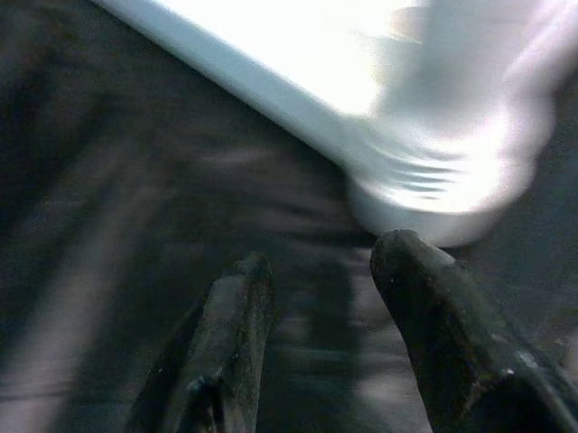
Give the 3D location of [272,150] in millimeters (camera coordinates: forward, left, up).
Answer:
(159, 9, 29)

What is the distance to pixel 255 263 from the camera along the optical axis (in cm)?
8.4

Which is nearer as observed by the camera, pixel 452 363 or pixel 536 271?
pixel 452 363

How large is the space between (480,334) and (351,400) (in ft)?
0.202

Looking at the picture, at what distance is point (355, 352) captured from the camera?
11.4 centimetres

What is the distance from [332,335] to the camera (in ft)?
0.386

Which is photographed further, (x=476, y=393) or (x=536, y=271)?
(x=536, y=271)

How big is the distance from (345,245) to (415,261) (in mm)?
54

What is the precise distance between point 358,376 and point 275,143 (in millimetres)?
98

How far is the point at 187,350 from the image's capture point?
0.200 feet

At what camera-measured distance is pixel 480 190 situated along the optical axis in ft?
0.402

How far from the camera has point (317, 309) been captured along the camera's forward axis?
12.3cm

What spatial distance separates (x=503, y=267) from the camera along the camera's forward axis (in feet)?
0.423

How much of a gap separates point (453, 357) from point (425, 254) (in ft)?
0.075

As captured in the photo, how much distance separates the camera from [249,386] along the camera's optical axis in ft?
0.227

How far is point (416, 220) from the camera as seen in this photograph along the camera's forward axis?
127mm

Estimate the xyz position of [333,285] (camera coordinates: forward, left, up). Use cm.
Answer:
(12.6, -1.4, -2.4)

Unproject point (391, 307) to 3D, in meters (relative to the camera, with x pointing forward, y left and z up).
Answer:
(0.092, -0.025, -0.023)

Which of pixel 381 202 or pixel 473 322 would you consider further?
pixel 381 202

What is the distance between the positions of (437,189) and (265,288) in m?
0.068

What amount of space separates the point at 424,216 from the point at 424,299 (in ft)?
0.185
